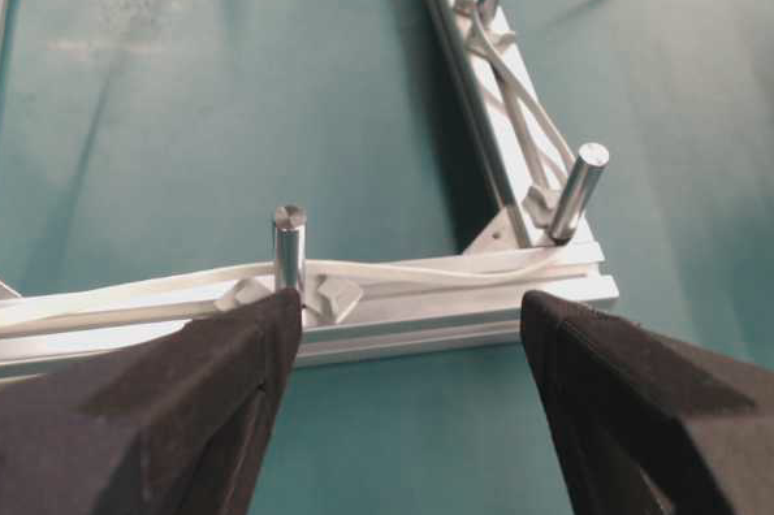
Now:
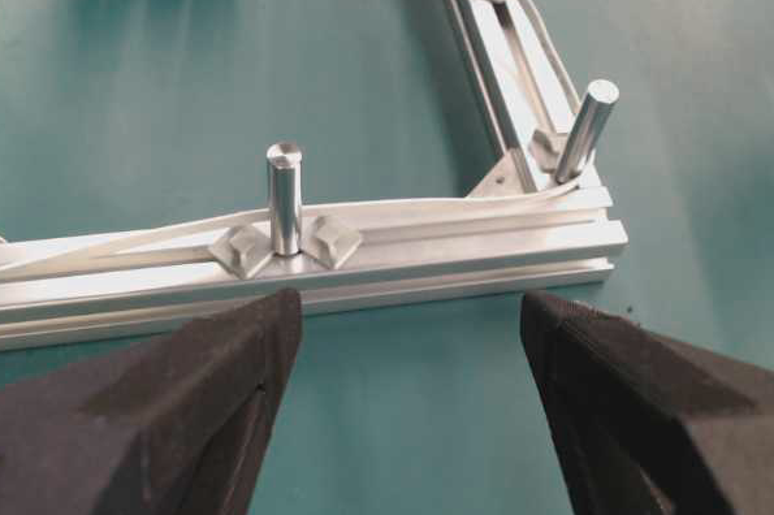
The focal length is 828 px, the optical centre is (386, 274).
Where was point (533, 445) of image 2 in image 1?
[529, 495]
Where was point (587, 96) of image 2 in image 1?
[578, 159]
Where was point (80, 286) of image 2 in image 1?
[91, 339]
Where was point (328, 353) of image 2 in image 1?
[330, 403]
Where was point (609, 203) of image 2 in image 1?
[601, 258]
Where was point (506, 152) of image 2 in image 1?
[502, 208]
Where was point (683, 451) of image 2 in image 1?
on the gripper
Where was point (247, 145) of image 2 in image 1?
[254, 201]
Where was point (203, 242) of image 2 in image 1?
[211, 296]
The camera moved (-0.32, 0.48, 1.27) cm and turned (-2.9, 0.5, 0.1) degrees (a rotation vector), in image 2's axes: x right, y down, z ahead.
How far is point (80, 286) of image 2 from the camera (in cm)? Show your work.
Match in image 1: (91, 339)
Lens distortion: small
Corrected for the turn = (91, 339) rotated by (2.9, -0.5, -0.1) degrees = (84, 298)
Shift in y = 298 − 286 = 12 px
Pixels from centre = 298 − 274 = 24 px
Depth = (focal length × move down − pixels from centre × move ahead) ÷ shift = (828 × 0.48 − 24 × 1.27) ÷ 12 = (397.44 − 30.48) ÷ 12 = 366.96 ÷ 12 = 30.6 cm
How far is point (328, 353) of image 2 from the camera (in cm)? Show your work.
Match in image 1: (330, 403)
Lens distortion: small
Corrected for the turn = (330, 403) rotated by (2.9, -0.5, -0.1) degrees = (323, 361)
Shift in y = 361 − 353 = 8 px, too small to triangulate
Depth by eye ≈ 32.9 cm
